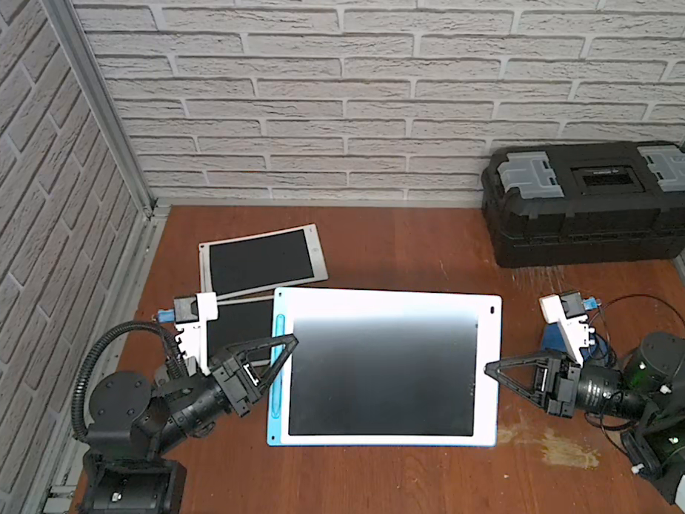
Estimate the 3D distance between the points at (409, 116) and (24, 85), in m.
0.673
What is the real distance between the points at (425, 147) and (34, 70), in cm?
72.1
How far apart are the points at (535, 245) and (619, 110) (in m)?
0.337
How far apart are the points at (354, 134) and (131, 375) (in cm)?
74.2
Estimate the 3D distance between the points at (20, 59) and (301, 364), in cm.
65.5
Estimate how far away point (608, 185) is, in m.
1.035
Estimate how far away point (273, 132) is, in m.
1.129
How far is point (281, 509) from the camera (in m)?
0.822
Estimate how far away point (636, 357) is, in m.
0.592
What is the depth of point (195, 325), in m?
0.597
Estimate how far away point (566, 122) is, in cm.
110.7
